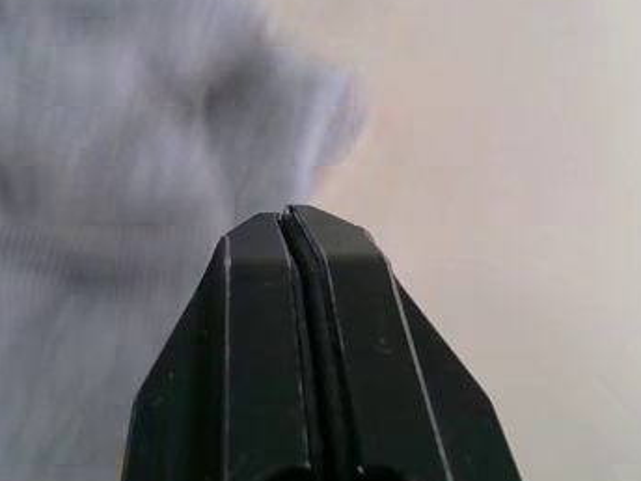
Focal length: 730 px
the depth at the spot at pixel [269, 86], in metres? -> That's 0.125 m.
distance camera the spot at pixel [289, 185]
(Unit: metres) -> About 0.118 m.
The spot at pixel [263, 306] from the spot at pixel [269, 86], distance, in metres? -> My estimate is 0.066 m.
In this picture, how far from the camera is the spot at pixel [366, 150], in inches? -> Around 5.3 in.
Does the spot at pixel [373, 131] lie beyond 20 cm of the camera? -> no
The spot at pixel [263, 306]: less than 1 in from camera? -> no
